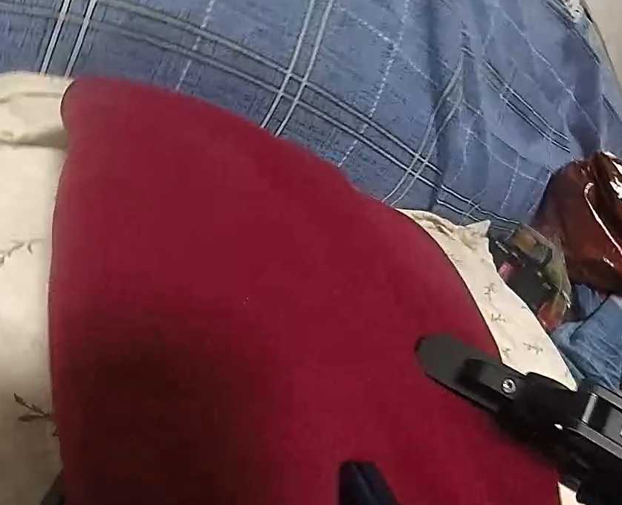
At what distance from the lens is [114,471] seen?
8.8cm

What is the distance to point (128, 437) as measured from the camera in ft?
0.309

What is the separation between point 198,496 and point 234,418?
0.021m

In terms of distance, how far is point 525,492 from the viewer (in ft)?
0.482

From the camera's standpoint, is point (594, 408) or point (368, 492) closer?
point (368, 492)

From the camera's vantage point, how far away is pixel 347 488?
0.334 ft

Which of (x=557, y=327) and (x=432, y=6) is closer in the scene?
(x=432, y=6)

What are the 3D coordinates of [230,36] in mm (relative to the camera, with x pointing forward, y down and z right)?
(268, -141, -44)

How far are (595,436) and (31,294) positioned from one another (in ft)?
0.666

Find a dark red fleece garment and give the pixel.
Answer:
(250, 327)

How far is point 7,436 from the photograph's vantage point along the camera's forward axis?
0.338 ft

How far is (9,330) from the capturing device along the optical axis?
0.418 feet

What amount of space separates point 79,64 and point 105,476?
224 millimetres

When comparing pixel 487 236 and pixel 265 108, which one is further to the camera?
pixel 487 236

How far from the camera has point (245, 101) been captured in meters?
0.298

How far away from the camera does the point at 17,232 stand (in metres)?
0.159

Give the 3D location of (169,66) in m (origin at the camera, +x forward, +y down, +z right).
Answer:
(0.254, -0.117, -0.079)

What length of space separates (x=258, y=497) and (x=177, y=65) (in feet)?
0.816
